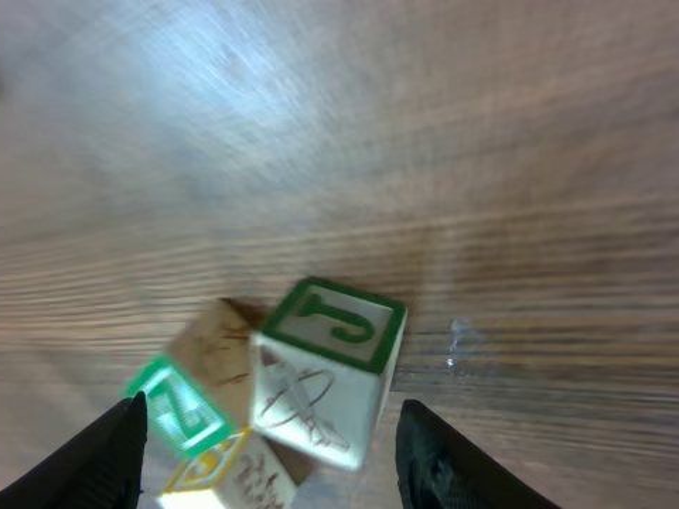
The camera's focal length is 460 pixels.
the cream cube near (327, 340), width About 32 mm.
